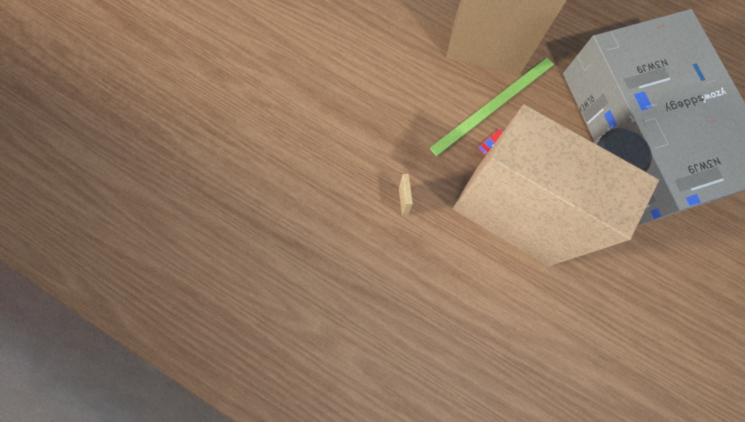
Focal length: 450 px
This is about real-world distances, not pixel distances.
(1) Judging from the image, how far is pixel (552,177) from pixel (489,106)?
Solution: ~22.7cm
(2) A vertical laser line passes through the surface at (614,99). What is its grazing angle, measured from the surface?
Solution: ~0°
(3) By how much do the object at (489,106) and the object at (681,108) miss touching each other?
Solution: ~1.7cm
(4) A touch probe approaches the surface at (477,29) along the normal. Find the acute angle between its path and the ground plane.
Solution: ~0°
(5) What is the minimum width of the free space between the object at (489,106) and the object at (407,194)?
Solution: ~6.0cm
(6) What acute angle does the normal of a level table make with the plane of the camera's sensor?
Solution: ~75°
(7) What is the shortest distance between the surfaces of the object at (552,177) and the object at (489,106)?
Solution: ~4.4cm
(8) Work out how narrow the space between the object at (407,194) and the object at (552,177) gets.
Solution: ~5.6cm
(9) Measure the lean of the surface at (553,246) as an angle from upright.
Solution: ~0°
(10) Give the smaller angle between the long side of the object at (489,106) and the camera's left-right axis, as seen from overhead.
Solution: ~39°
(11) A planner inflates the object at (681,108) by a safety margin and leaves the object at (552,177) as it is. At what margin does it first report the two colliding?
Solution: ~7.4cm
